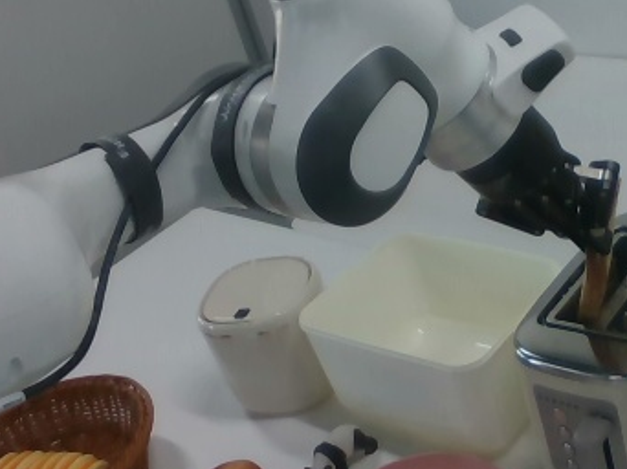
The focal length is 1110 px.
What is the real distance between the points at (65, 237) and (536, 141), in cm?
35.2
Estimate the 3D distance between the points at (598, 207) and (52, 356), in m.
0.434
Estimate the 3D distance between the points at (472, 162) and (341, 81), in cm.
13.7
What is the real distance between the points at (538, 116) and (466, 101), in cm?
8.4
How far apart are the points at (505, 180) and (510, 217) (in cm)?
9.8
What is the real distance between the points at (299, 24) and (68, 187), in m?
0.164
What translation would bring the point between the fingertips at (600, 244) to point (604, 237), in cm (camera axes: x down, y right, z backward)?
-0.5, 0.0, 2.6
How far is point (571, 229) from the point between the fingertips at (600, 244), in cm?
3.8
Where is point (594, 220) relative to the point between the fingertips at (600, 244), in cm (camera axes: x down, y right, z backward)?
-1.8, -1.1, 5.8
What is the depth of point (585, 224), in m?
0.872
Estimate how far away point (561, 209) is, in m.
0.850
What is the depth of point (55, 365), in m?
0.552
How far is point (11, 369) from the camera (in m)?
0.527
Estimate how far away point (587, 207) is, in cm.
87.8
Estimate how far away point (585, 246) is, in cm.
91.1
